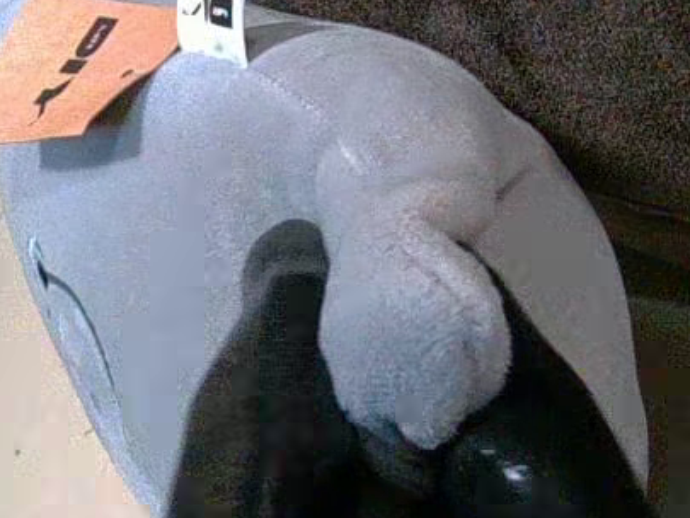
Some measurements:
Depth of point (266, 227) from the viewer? Roughly 0.106 meters from the viewpoint.
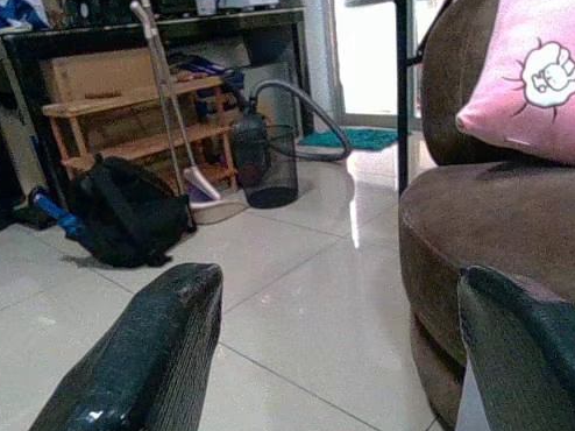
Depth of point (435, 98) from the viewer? Roughly 0.777 meters from the viewpoint.
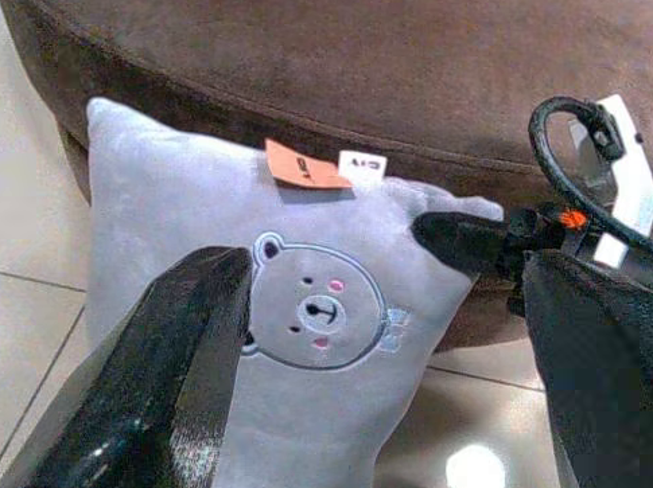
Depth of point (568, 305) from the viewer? Roughly 0.086 meters from the viewpoint.
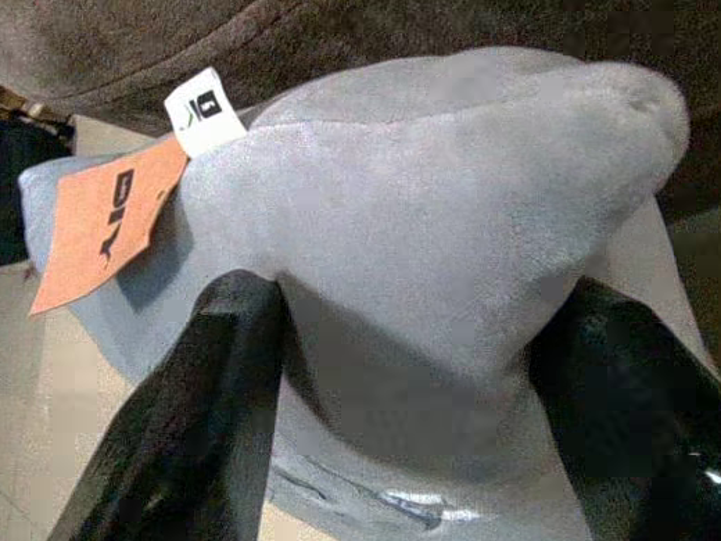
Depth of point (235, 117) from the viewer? Roughly 0.116 meters from the viewpoint.
